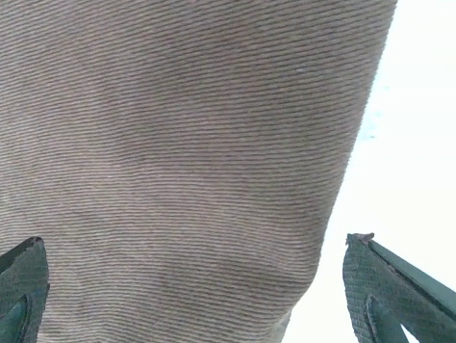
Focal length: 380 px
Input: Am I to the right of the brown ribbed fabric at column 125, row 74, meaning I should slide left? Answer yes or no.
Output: Yes.
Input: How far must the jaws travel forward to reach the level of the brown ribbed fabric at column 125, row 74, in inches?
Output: About 1.9 inches.
